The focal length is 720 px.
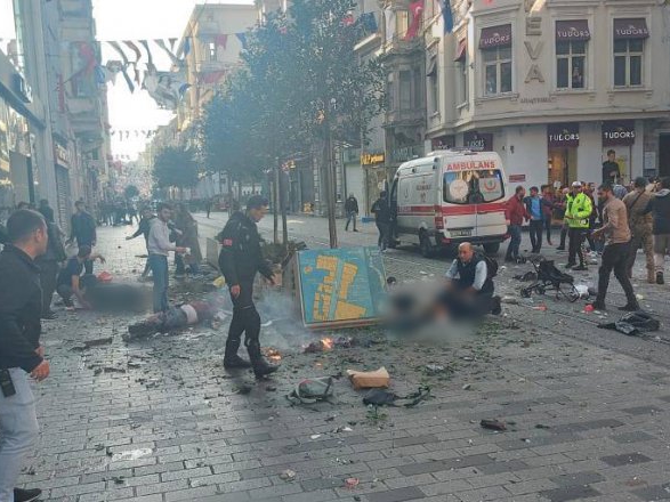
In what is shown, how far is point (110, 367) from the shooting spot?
25.9 ft

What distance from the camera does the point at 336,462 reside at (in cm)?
478

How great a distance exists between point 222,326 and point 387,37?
1258 inches

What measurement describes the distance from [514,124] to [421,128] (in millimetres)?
9355

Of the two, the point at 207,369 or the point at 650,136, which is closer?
the point at 207,369

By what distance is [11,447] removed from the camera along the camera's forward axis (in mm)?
3996

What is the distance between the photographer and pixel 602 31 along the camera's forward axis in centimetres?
2782

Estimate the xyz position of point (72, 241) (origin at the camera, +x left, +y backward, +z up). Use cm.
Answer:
(896, -2484, 33)

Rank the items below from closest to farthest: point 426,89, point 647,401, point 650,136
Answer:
1. point 647,401
2. point 650,136
3. point 426,89

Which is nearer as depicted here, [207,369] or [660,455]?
[660,455]

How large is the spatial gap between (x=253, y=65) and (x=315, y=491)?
1417 cm

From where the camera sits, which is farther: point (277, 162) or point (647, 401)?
point (277, 162)

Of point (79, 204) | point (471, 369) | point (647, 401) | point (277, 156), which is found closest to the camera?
point (647, 401)

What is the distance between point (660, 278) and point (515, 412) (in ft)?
26.6

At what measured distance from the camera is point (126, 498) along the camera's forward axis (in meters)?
4.33

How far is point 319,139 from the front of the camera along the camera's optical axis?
18185 millimetres

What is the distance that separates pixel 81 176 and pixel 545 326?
44.8m

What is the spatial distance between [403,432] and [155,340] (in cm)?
493

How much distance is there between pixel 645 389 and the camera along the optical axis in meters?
6.23

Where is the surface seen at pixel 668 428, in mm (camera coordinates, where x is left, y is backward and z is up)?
(-2421, -5191, -1290)

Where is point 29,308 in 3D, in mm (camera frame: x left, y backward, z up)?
(1700, -4049, -321)

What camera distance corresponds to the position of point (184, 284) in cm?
1528

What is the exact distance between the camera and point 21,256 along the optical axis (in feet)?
13.4
